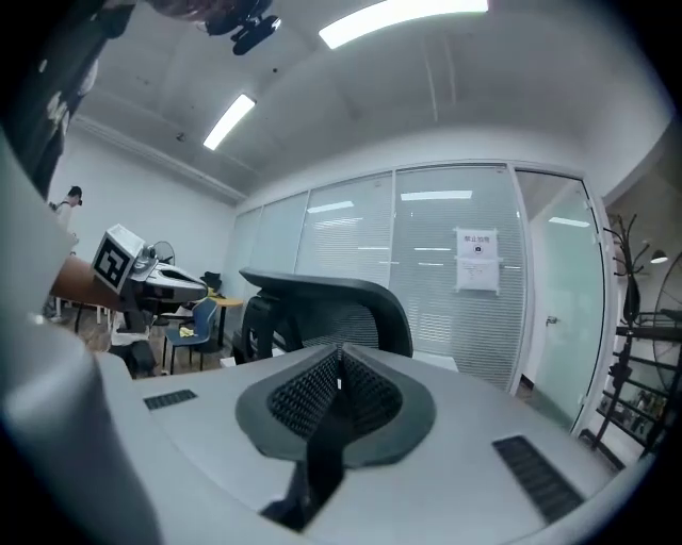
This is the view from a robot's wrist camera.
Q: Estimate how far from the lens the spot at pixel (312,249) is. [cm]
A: 169.7 cm
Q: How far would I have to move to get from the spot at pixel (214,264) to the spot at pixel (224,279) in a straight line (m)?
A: 0.350 m
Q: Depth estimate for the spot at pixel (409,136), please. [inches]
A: 53.4 in
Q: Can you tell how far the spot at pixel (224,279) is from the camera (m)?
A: 2.569 m
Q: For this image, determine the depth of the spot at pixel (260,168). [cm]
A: 271.9 cm
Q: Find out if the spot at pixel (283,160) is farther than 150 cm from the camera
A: Yep
